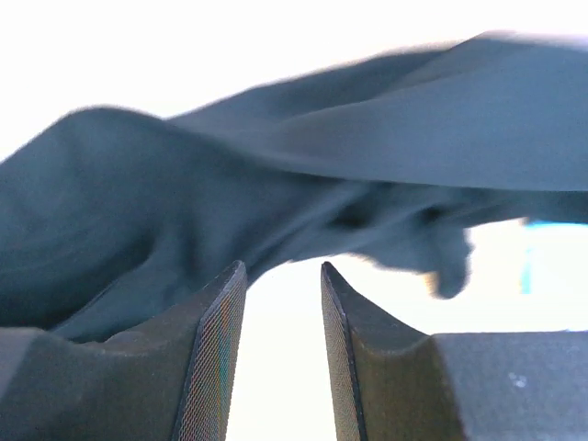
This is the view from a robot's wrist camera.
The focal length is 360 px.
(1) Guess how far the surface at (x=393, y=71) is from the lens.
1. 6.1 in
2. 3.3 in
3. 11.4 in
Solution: 3
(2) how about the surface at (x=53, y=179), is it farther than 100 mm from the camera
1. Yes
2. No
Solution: 1
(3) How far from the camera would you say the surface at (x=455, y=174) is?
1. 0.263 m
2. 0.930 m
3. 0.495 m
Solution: 1
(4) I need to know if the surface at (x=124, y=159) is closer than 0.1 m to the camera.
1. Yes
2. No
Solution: 2
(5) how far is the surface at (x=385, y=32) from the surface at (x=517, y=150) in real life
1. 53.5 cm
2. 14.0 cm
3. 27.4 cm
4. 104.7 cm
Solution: 2
